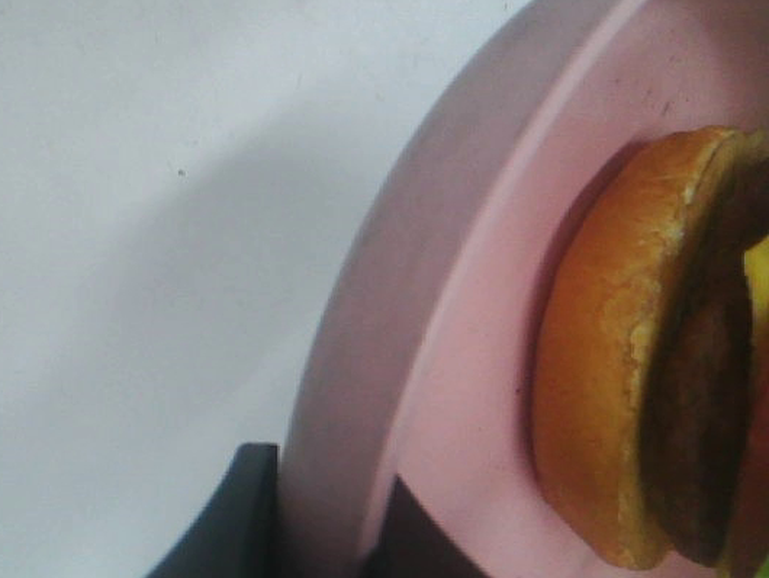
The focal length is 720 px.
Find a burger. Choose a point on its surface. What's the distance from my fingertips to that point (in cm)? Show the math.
Where the fingertips would meet: at (305, 493), depth ≈ 12.0 cm
Burger: at (624, 363), depth ≈ 13.4 cm
Ahead = object depth − fingertip depth = 13.4 − 12.0 = 1.4 cm
Right of the fingertips ≈ 5.8 cm
Down from the fingertips ≈ -2.1 cm
Total distance = √(ahead² + right² + down²) = √(1.4² + 5.8² + (-2.1)²) = 6.3 cm
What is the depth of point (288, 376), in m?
0.33
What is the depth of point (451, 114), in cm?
8.6
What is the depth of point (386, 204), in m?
0.09
